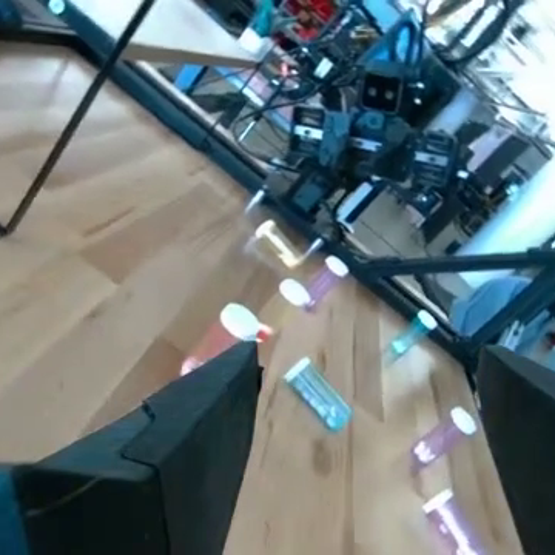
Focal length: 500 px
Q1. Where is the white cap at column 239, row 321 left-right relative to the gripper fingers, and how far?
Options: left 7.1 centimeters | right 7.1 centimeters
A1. left 7.1 centimeters

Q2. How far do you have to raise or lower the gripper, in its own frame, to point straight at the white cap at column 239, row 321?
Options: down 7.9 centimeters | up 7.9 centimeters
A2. down 7.9 centimeters

